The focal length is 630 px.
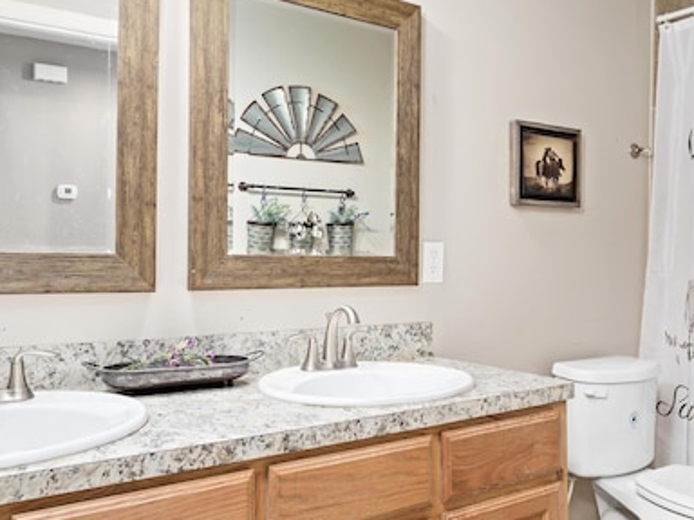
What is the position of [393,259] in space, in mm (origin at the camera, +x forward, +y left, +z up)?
(1833, -137, 1)

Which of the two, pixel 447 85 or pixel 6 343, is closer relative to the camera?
pixel 6 343

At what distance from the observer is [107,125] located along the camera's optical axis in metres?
1.46

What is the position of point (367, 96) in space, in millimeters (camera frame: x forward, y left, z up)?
(1811, -63, 467)

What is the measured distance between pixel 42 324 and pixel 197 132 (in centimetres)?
56

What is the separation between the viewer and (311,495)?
111 cm

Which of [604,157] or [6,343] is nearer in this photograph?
[6,343]

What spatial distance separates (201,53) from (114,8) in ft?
0.67

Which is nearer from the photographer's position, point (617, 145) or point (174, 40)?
point (174, 40)

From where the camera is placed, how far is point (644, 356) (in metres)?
2.38

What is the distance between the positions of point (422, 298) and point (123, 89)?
0.99 metres

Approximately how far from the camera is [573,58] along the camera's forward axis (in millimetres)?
2265

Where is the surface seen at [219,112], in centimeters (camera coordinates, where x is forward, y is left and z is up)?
(158, 31, 36)

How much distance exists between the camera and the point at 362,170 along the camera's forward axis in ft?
5.90

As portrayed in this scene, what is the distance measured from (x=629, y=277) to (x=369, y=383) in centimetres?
138

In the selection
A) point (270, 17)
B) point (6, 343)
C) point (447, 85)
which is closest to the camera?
point (6, 343)

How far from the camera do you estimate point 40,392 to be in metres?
1.29

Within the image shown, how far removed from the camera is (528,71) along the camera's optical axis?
2.14 metres

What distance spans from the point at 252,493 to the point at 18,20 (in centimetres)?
110

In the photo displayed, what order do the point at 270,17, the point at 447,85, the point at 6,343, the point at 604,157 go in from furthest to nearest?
the point at 604,157
the point at 447,85
the point at 270,17
the point at 6,343

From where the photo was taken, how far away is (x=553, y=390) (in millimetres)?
1435

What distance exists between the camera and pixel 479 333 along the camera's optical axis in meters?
2.02

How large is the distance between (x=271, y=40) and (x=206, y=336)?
0.78 m
